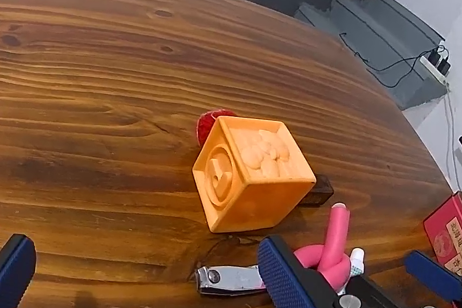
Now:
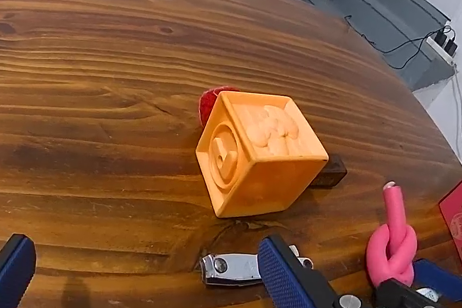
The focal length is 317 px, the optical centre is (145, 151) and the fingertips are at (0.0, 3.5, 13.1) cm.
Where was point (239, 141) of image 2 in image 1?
[234, 163]
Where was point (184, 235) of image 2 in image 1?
[180, 248]
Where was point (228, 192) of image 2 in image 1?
[222, 210]
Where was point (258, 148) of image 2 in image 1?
[252, 171]
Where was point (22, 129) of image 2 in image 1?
[28, 143]
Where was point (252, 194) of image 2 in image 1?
[244, 212]
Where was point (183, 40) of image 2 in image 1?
[181, 58]
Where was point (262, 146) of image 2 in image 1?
[255, 169]
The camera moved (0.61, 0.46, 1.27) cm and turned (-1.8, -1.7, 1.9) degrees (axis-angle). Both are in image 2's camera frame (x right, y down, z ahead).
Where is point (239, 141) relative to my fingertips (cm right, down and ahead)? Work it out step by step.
In image 1: (234, 163)
Lens distortion: small
With the camera's turn undone = (234, 163) rotated by (1.8, 1.7, -1.9) degrees = (244, 150)
Shift in y = 150 − 141 = 9 px, too small to triangulate
Depth ≈ 15.8 cm
Right of the camera = (x − centre x) × depth ÷ focal length = (239 − 145) × 15.8 ÷ 317 = 4.7 cm
Down from the camera = (y − centre y) × depth ÷ focal length = (141 − 151) × 15.8 ÷ 317 = -0.5 cm
From the fingertips = (right, down, depth) − fingertips = (4.7, -0.5, 15.8) − (0.0, 3.5, 13.1) = (4.7, -4.0, 2.7) cm
Between the fingers? no
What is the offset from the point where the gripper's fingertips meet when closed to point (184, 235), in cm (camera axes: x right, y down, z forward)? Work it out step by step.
In image 1: (180, 248)
Lens distortion: small
With the camera's turn undone = (180, 248) rotated by (1.8, 1.7, -1.9) degrees = (192, 236)
Shift in x = 192 − 184 = 8 px, too small to triangulate
Depth ≈ 17.0 cm
Right of the camera ≈ 2.2 cm
Down from the camera ≈ 4.7 cm
From the fingertips = (right, down, depth) − fingertips = (2.2, 4.7, 17.0) − (0.0, 3.5, 13.1) = (2.2, 1.2, 3.9) cm
Between the fingers? no
